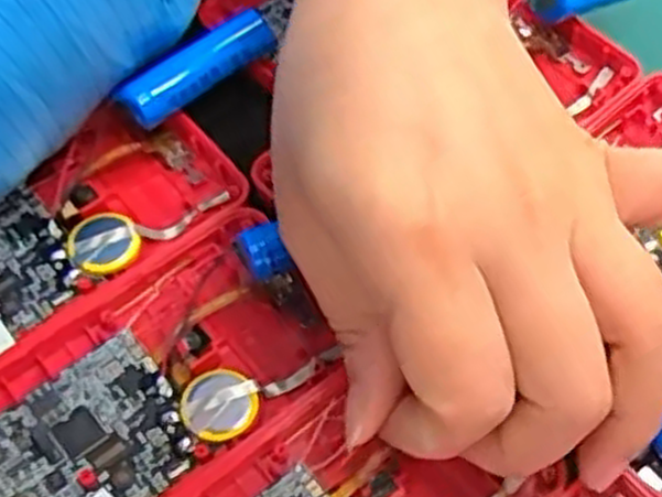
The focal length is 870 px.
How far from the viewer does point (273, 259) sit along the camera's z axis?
23.7 cm

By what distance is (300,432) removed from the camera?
227 millimetres

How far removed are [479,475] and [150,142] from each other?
14.6 centimetres

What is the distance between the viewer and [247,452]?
226 millimetres

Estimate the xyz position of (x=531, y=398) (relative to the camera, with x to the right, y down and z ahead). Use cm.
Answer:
(4.3, 3.2, 18.1)

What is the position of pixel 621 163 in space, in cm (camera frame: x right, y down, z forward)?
(6.9, -2.0, 20.3)

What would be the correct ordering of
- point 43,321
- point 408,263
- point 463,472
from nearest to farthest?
point 408,263 < point 463,472 < point 43,321

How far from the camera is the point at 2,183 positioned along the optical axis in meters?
0.24

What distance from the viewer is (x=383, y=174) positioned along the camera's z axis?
0.591 feet

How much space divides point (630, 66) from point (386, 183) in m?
0.14

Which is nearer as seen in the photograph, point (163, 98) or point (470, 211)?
point (470, 211)

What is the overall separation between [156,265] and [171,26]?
0.237 ft

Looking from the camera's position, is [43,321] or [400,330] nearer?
[400,330]

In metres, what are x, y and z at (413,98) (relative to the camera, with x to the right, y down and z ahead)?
(0.018, -0.032, 0.190)

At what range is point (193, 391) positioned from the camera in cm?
23.4

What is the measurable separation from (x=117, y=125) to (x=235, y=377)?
99 millimetres

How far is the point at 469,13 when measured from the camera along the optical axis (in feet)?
0.69

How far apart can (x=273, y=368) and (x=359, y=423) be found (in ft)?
0.15

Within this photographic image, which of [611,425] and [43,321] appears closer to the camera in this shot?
[611,425]

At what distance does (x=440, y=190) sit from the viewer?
0.18 m

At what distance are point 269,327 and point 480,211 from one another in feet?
0.30

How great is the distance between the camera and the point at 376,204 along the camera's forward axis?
0.18 m

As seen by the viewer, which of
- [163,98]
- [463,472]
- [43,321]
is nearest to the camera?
[463,472]
